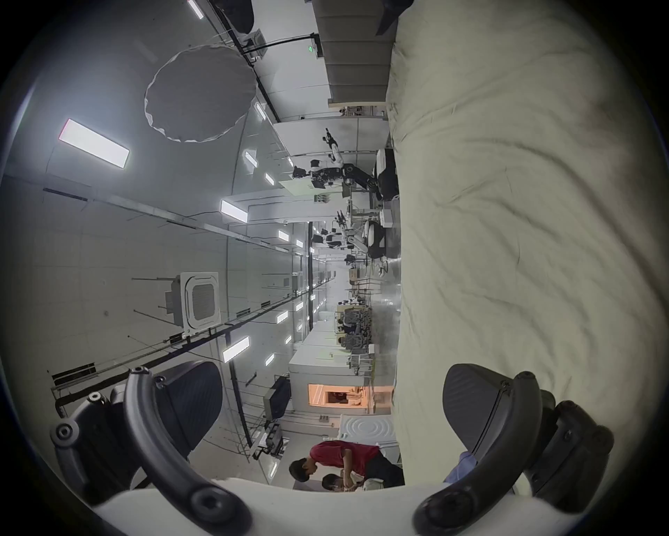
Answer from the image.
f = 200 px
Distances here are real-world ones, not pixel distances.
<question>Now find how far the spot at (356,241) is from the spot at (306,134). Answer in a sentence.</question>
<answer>The distance from the spot at (306,134) to the spot at (356,241) is 2.32 m.</answer>
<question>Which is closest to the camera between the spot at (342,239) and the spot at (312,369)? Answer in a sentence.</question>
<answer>Depth-wise, of the spot at (342,239) and the spot at (312,369), the nearer is the spot at (342,239).</answer>
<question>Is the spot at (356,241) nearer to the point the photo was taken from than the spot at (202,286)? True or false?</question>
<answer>False.</answer>
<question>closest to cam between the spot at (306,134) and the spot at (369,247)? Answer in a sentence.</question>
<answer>Comparing how far the spot at (306,134) and the spot at (369,247) are from the camera, the nearer is the spot at (306,134).</answer>
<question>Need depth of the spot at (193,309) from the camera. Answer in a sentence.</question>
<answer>The spot at (193,309) lies at roughly 2.73 m from the camera.</answer>
